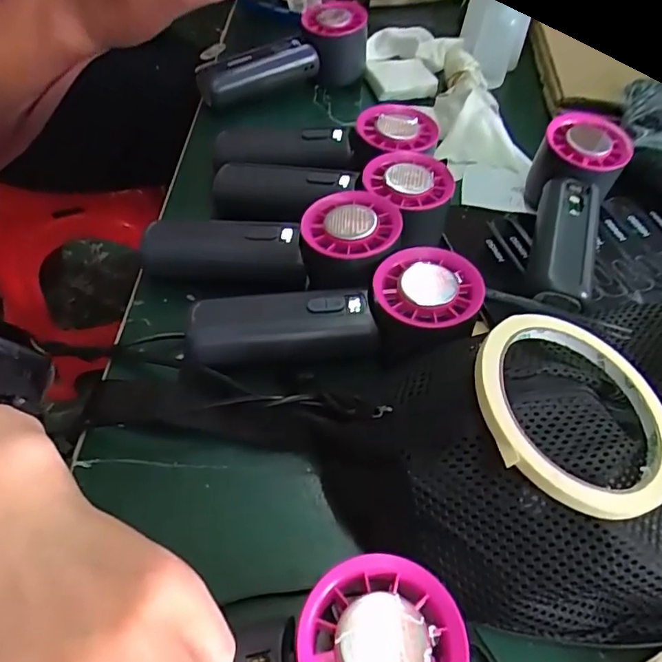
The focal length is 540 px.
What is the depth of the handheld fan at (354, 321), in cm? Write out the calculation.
Edges: (190, 357), (485, 283)
True span: about 16.6 cm
Span in the image = sqrt((485 - 190)^2 + (357 - 283)^2) = 304 px
Distance = focal length * true span / span in the image = 540 * 16.6 / 304 = 29.5 cm
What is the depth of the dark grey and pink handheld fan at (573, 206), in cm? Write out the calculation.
Edges: (592, 113), (539, 293)
True span: about 12.6 cm
Span in the image = sqrt((592 - 539)^2 + (293 - 113)^2) = 188 px
Distance = focal length * true span / span in the image = 540 * 12.6 / 188 = 36.2 cm
